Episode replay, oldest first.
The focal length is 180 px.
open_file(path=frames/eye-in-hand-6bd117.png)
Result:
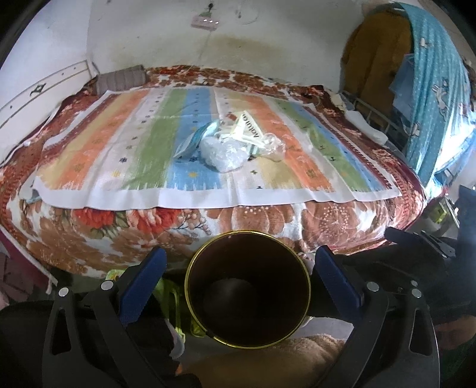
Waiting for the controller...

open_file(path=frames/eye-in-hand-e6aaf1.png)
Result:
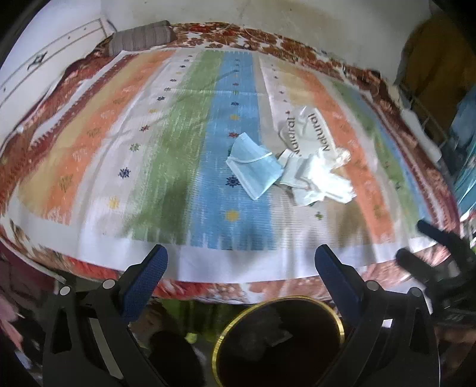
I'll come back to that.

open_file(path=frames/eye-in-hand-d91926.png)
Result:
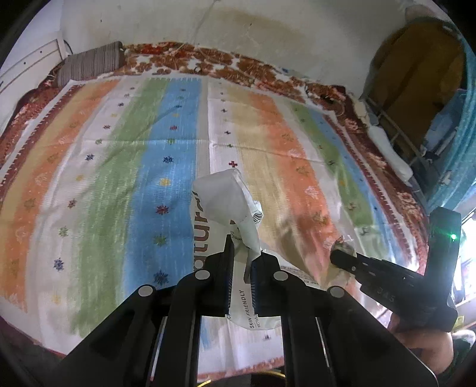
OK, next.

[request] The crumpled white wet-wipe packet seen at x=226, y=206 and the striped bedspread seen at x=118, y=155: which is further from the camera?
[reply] striped bedspread
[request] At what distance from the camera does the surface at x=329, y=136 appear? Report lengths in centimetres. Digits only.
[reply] 67.2
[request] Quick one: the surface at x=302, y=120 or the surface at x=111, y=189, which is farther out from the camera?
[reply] surface at x=302, y=120
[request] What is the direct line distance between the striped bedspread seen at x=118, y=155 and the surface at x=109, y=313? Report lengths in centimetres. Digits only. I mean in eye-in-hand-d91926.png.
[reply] 31.1
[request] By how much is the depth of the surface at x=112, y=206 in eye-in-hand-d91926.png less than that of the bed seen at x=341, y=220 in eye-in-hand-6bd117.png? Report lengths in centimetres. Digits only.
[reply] 17.5
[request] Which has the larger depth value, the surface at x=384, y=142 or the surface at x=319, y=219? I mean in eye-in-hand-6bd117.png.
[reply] surface at x=384, y=142
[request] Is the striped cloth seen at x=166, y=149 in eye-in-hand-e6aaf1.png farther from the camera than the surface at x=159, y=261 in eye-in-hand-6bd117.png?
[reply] yes
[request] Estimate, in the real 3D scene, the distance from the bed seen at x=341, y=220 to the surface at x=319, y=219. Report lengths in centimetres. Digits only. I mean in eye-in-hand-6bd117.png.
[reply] 7.9
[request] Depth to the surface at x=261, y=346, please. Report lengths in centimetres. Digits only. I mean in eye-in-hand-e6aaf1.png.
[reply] 36.1
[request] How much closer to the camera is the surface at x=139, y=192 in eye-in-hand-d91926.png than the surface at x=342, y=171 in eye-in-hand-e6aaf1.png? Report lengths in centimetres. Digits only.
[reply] 7.1
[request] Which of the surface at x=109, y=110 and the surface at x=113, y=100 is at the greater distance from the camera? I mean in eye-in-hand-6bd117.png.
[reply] surface at x=113, y=100
